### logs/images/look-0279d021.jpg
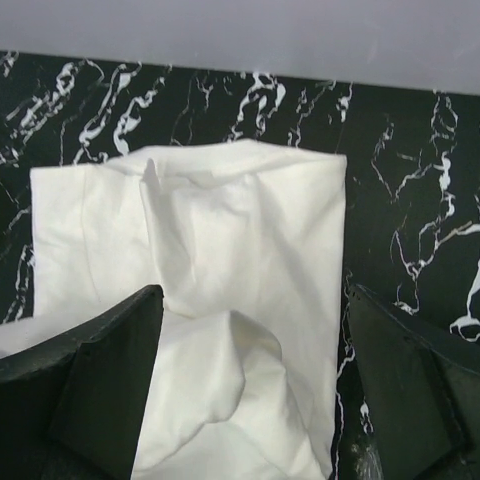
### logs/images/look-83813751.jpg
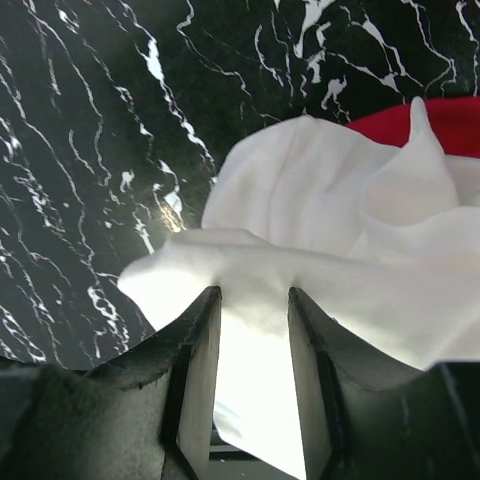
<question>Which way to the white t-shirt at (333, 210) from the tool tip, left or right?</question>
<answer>right</answer>
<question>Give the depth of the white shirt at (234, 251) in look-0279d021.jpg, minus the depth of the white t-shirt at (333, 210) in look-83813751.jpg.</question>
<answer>12.5 cm</answer>
